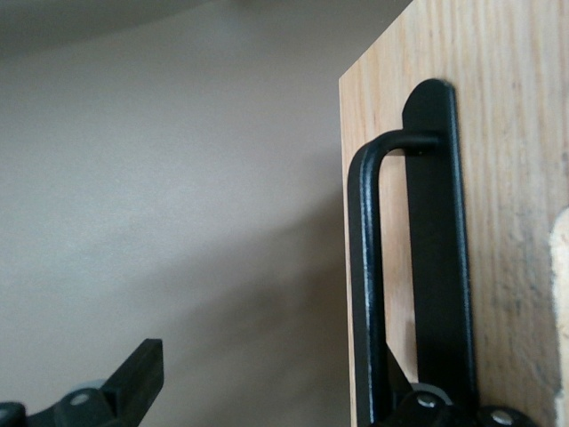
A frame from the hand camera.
the thin black bar handle @ (366, 267) left or right of hand:
Right
Hand cam up/down from the gripper axis for the thin black bar handle @ (366, 267):
Up
measured depth of the thin black bar handle @ (366, 267):
0.110 m
